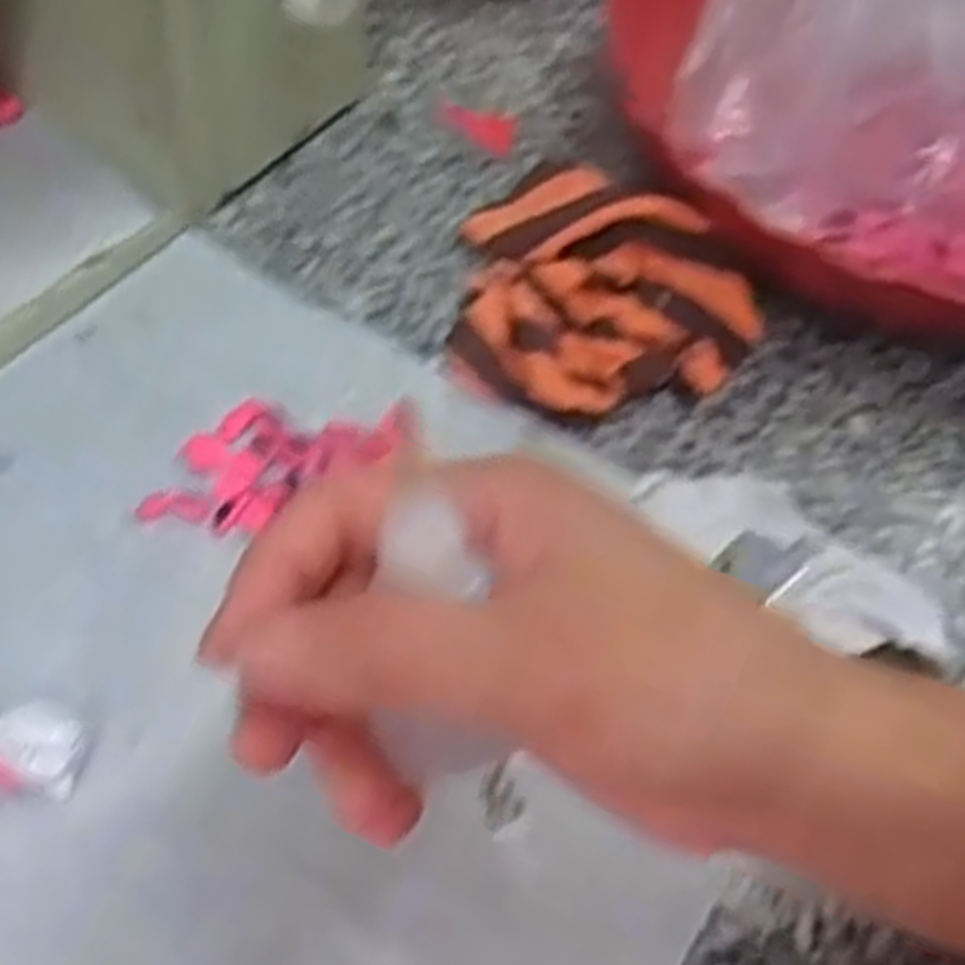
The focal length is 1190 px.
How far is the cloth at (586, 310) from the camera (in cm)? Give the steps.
Edge pixels: (449, 333), (764, 332)
True size ≈ 10.8 cm
Size in the image = √((764 − 449)² + (333 − 332)²) = 315 px
Depth = focal length × true size / size in the image = 1190 × 10.8 / 315 = 40.8 cm
